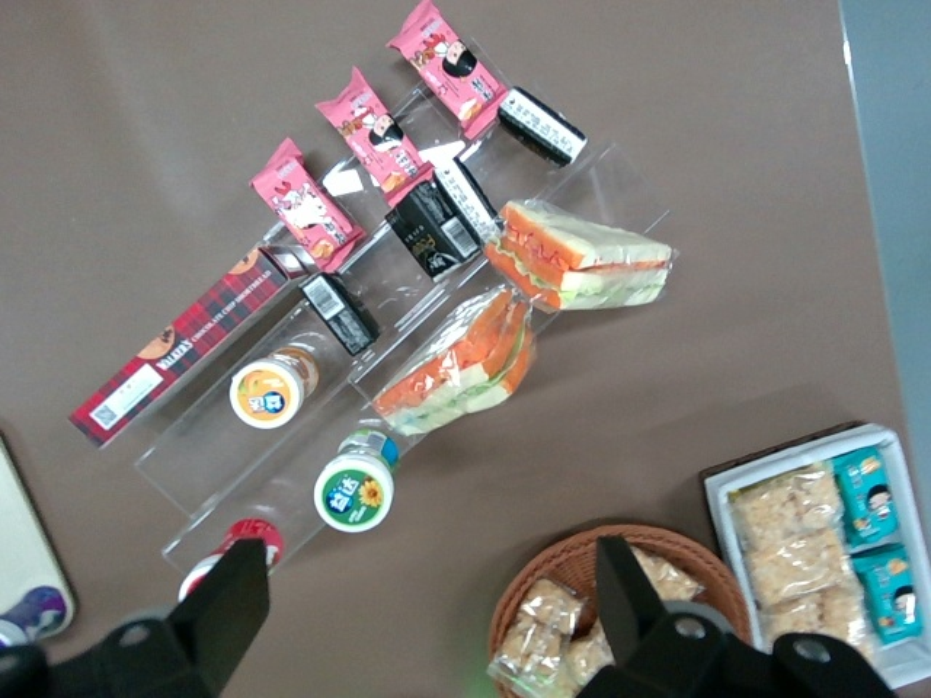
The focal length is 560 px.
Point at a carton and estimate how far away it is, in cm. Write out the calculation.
Position in the image: (438, 234)
Endpoints: (407, 195), (457, 267)
Size in the image = sqrt((457 - 407)**2 + (267 - 195)**2) = 88 px
True size ~ 7.0 cm
Depth = focal length * true size / size in the image = 560 * 7.0 / 88 = 44.5 cm
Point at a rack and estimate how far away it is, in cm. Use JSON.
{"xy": [582, 181], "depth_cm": 59.4}
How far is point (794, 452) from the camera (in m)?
0.611
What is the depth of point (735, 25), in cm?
57.4
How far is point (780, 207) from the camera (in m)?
0.605
